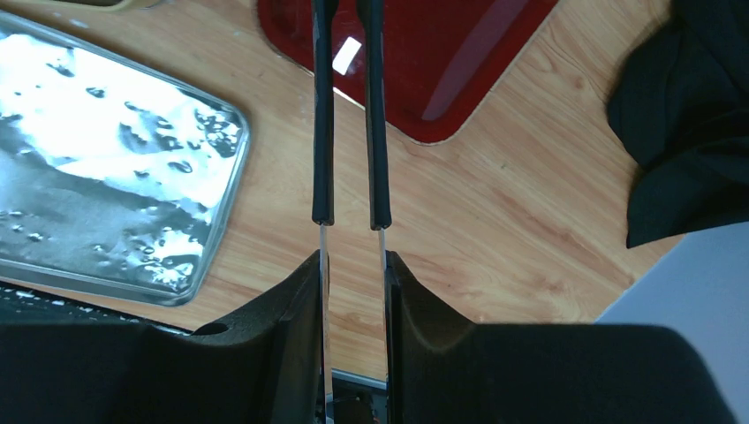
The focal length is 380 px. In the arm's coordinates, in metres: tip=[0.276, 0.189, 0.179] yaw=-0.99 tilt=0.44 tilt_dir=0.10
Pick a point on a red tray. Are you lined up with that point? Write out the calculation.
Red tray: at (456, 40)
Where the gripper would land: (318, 140)
Error right in the picture ~ 0.103 m
Error up in the picture ~ 0.069 m
Picture right, in the arm's axes = (cos(yaw), sin(yaw)) = (cos(-0.99), sin(-0.99)) = (0.549, -0.836)
Picture up, in the arm's axes = (-sin(yaw), cos(yaw)) = (0.836, 0.549)
Move = error right * picture right + error up * picture up = 0.103 * (0.549, -0.836) + 0.069 * (0.836, 0.549) = (0.114, -0.048) m
Target = tip + move = (0.276, 0.189) + (0.114, -0.048) = (0.390, 0.141) m
Length of the move = sqrt(0.114**2 + (-0.048)**2) = 0.124 m
Lined up (within 0.02 m)? 0.124 >= 0.02, so no
